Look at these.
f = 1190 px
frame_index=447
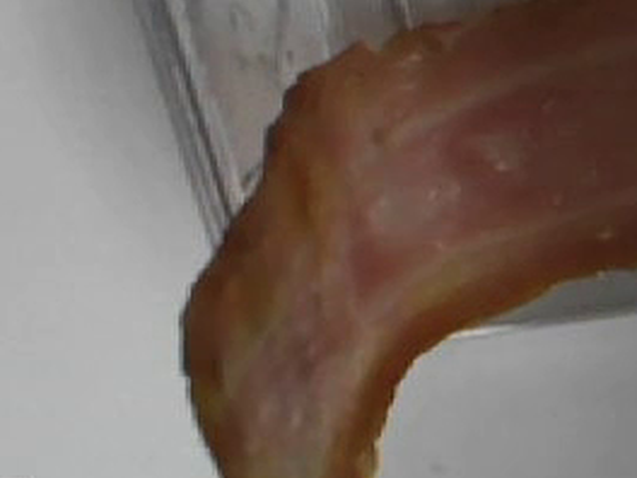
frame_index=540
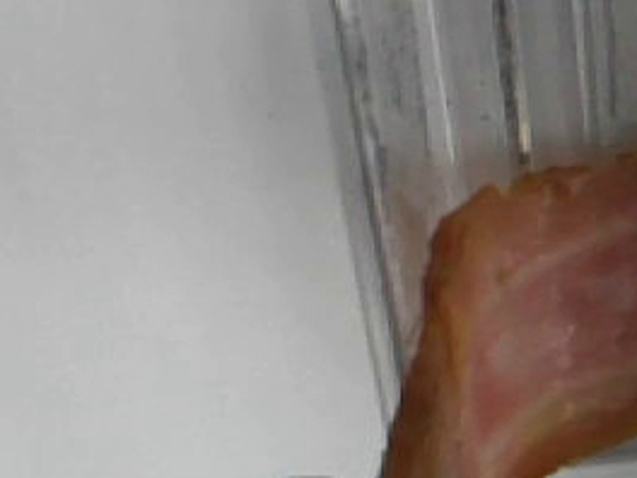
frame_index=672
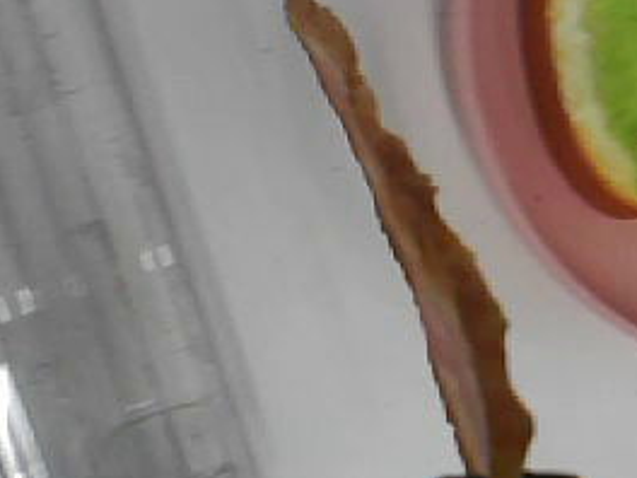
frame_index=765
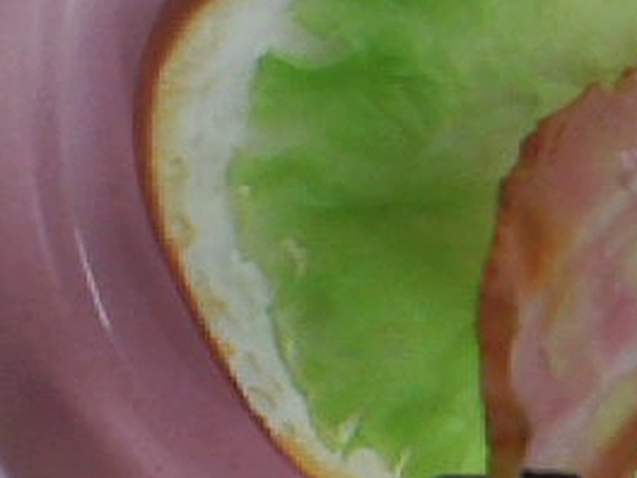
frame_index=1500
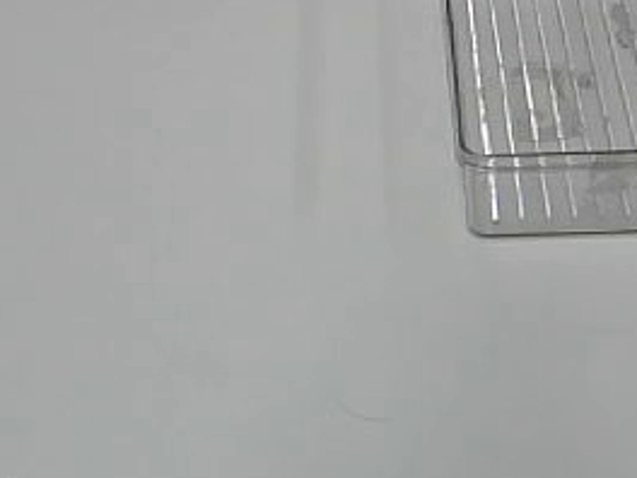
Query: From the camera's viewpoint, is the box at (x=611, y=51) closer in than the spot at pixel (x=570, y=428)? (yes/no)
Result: no
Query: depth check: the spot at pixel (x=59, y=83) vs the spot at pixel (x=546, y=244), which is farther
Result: the spot at pixel (x=59, y=83)
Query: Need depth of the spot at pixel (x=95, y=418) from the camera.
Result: 0.429 m
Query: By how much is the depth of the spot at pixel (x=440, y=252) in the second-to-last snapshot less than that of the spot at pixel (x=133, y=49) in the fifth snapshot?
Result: 0.398 m
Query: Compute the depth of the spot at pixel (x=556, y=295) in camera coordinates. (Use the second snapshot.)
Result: 0.160 m
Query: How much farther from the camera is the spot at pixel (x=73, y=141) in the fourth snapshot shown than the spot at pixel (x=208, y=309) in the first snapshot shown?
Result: 0.066 m
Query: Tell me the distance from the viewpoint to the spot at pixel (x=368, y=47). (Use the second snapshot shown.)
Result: 0.160 m
